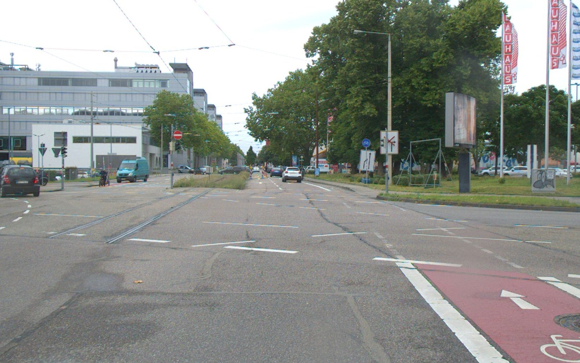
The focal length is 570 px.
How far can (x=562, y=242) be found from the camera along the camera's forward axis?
11800 mm

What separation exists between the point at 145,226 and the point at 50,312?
876 centimetres

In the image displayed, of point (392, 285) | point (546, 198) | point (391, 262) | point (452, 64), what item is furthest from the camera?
point (452, 64)

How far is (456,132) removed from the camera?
31.0m

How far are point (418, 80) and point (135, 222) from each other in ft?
145

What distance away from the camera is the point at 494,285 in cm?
751

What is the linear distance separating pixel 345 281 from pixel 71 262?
455 cm

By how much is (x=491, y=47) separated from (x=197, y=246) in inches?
1907

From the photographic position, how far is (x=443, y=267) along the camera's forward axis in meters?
8.75

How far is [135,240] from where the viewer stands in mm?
12137

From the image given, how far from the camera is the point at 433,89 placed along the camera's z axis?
55.3 meters

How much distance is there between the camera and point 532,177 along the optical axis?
30092mm

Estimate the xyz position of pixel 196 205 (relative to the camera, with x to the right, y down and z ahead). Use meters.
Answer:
(-3.78, 0.93, 23.25)

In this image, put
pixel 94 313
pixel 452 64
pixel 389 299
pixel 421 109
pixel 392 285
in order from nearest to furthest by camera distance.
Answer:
pixel 94 313 < pixel 389 299 < pixel 392 285 < pixel 452 64 < pixel 421 109

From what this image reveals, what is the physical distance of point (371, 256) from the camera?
9.94 meters

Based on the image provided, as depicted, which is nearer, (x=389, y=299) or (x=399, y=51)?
(x=389, y=299)

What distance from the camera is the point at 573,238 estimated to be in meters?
12.4

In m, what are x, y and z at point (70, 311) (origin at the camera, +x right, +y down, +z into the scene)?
(-2.37, 1.34, 6.26)

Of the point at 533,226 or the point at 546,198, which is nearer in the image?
the point at 533,226

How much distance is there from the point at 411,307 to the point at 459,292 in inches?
41.7

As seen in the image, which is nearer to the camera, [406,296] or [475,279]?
[406,296]

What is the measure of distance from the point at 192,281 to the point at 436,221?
410 inches

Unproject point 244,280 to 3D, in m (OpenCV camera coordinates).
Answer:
(-0.63, 1.29, 7.82)
